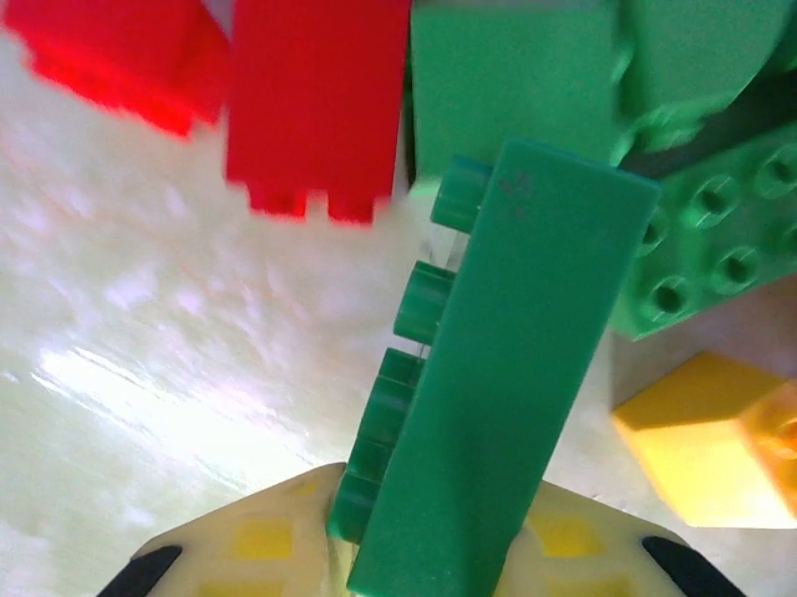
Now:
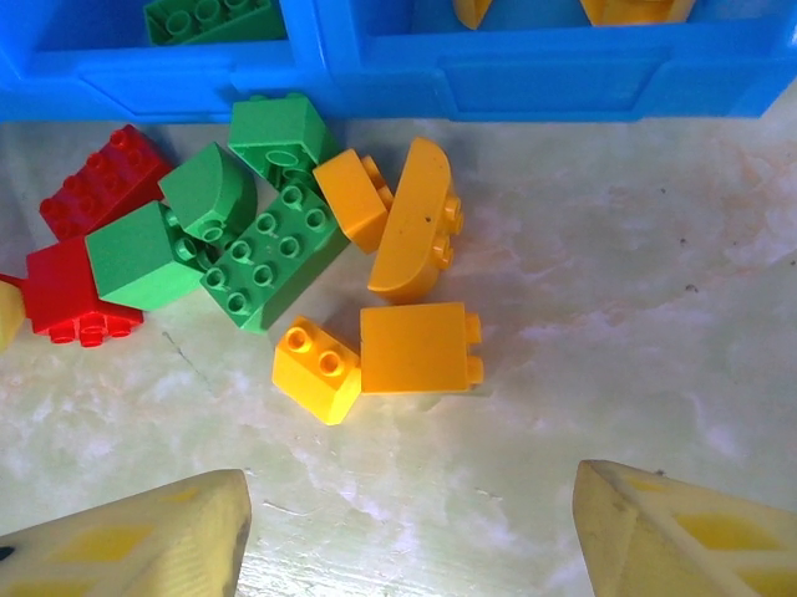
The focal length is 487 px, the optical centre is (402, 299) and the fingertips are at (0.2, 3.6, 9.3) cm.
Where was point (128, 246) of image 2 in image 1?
[523, 88]
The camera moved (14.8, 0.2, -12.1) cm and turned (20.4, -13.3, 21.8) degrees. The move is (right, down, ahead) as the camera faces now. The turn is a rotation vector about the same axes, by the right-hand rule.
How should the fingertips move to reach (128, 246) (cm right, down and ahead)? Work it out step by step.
Same point in image 1: (523, 88)
Lens distortion: small
With the camera's turn undone = (523, 88) rotated by (-20.4, 13.3, -21.8) degrees = (576, 214)
Parallax in x = 576 - 128 = 448 px
Pixels from centre = 576 - 402 = 174 px
Depth = (focal length × move right - pixels from centre × move ahead) / parallax = (487 × 14.8 - 174 × (-12.1)) / 448 = (7207.6 - (-2105.4)) / 448 = 9313 / 448 = 20.8 cm
Right of the camera = (x - centre x) × depth / focal length = (128 - 402) × 20.8 / 487 = -11.7 cm
Down from the camera = (y - centre y) × depth / focal length = (246 - 299) × 20.8 / 487 = -2.3 cm
From the fingertips = (right, down, depth) - fingertips = (-11.7, -2.3, 20.8) - (0.2, 3.6, 9.3) = (-11.9, -5.9, 11.5) cm
Between the fingers? no
